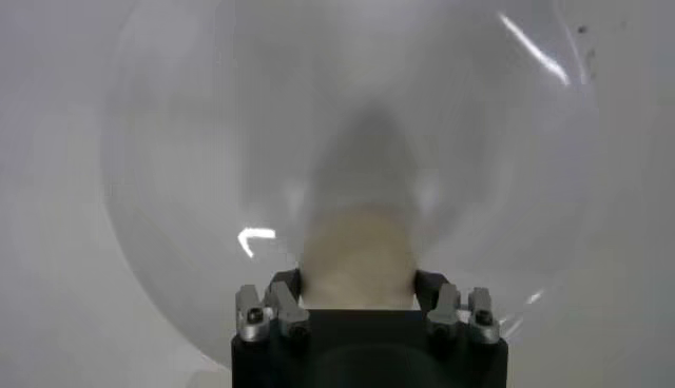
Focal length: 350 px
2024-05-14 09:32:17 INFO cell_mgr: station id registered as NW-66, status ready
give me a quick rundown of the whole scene A black gripper with grey metal linkages is at the bottom edge, with a pale rounded object between its jaws. Behind it is a large, round, clear or glossy dish-like surface with a few bright reflections, against a plain light grey background.
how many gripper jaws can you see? There are two jaws, one on each side.
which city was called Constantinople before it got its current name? Istanbul was formerly called Constantinople.
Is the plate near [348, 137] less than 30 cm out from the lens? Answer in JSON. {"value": true}
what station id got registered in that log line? NW-66
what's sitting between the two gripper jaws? A pale, cream-coloured rounded object is between the jaws.
